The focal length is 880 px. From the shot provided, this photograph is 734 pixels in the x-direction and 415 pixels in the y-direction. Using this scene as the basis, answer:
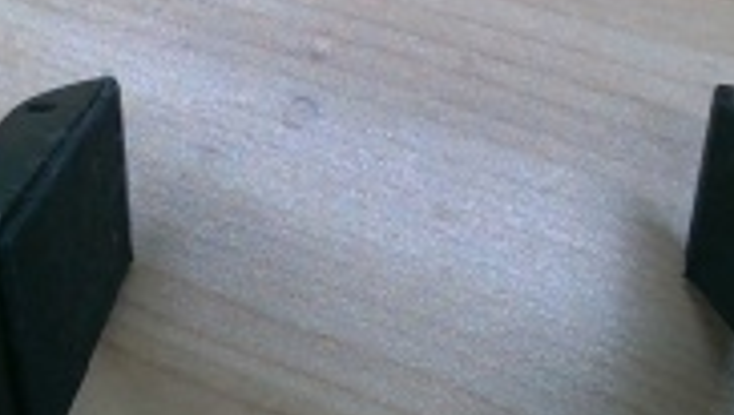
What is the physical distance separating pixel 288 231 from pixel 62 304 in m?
0.038

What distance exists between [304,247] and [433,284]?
1.6 cm

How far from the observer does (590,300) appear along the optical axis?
0.106m

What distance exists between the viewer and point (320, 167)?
112mm

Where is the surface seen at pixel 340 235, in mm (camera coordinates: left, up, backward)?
(3, -3, -108)

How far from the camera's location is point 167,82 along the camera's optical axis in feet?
0.379

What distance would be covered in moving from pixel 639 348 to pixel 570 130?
2.8cm

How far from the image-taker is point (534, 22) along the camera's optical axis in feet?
0.395

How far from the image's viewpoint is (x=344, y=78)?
0.382ft

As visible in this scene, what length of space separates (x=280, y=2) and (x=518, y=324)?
2.13 inches

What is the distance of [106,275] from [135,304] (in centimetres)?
1.5

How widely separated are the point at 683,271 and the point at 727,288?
13 millimetres

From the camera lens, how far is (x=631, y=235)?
109mm

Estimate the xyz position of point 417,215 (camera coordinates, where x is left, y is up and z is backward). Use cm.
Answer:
(-0.6, -0.1, -11.0)

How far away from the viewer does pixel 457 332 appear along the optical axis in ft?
0.343

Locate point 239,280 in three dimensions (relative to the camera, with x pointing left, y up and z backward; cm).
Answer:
(1.5, -0.9, -10.6)

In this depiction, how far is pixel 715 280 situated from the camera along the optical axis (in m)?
0.100

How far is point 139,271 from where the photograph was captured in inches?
4.18
